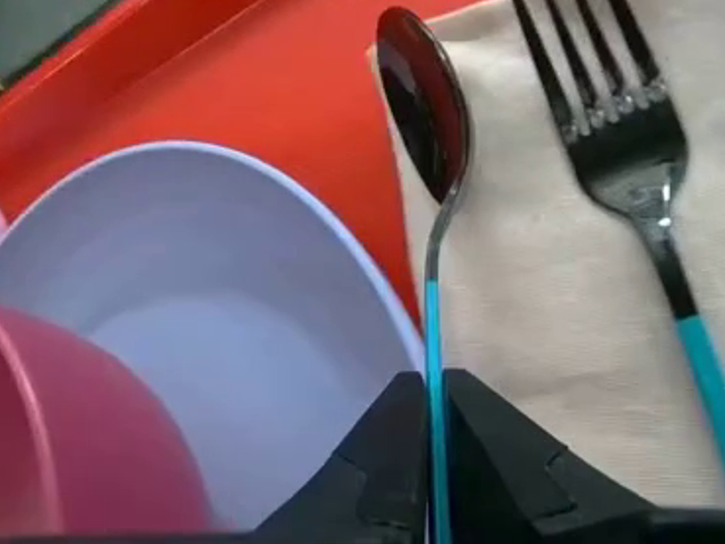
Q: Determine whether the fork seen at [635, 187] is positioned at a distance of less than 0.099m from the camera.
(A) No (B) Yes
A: A
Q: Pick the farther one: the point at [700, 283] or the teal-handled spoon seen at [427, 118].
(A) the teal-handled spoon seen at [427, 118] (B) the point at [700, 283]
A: A
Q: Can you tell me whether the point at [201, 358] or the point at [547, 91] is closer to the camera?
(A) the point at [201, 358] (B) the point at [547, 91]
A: B
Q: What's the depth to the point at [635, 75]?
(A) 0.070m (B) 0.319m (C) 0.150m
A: C
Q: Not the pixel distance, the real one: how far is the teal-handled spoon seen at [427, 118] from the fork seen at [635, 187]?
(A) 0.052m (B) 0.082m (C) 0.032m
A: A
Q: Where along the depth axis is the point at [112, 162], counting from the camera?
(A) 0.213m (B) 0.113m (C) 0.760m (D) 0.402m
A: A
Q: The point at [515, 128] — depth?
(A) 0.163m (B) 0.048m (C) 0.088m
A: A
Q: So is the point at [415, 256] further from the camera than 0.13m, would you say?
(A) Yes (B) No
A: A
